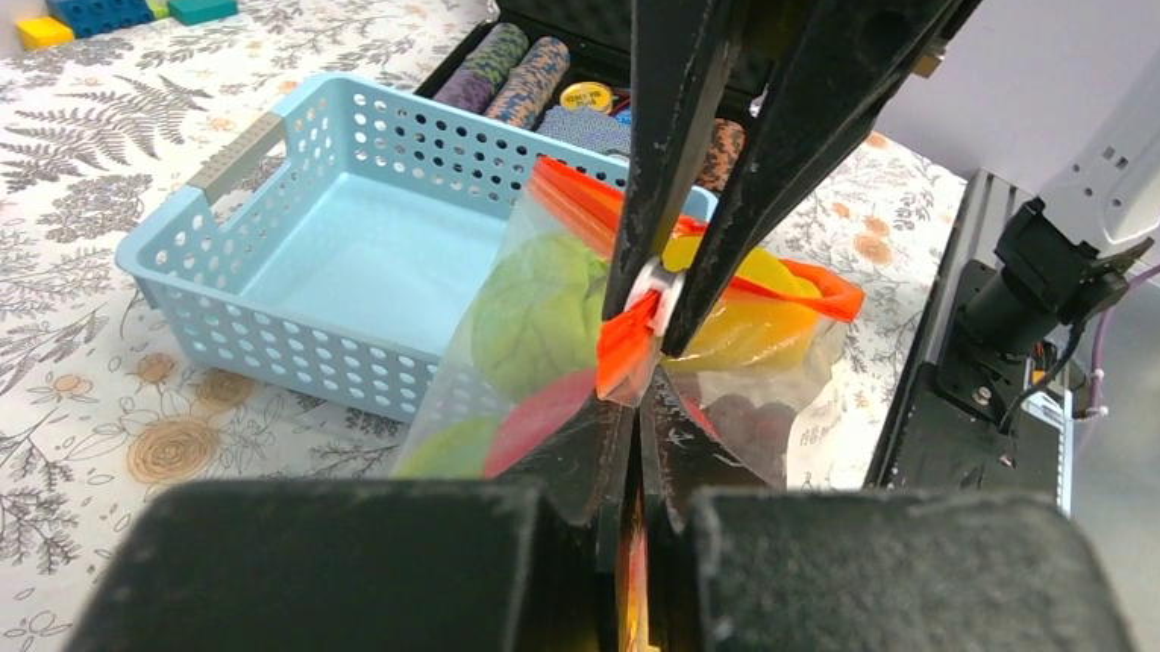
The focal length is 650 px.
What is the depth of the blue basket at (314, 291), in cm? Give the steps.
Actual size ≈ 21.8 cm
Edge pixels: (229, 369), (464, 113)
Size in the image = √((464 - 229)² + (369 - 113)²) = 348 px
Depth = focal length · actual size / size in the image = 650 · 21.8 / 348 = 40.7 cm
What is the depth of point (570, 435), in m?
0.100
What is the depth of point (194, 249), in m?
0.353
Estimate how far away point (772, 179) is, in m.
0.117
